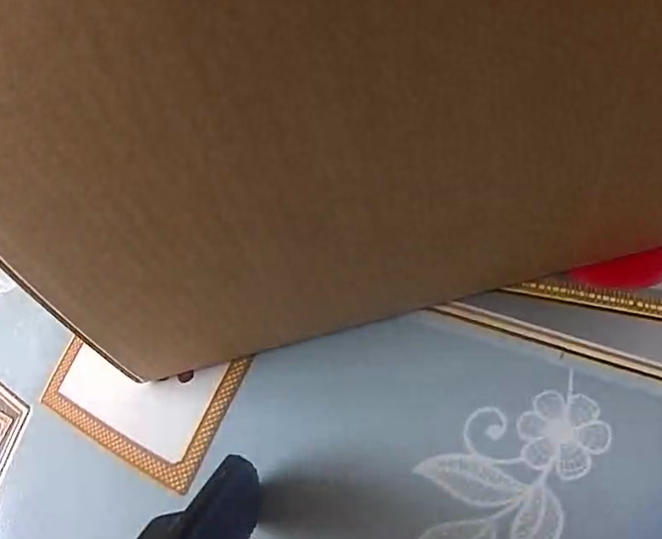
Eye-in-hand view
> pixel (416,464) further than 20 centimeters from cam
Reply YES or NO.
NO.
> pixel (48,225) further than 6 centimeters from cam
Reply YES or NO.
YES.
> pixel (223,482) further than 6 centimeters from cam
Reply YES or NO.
YES.
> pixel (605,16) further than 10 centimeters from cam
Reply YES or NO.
NO.
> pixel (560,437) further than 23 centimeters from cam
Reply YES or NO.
NO.
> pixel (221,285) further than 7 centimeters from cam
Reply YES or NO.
YES.
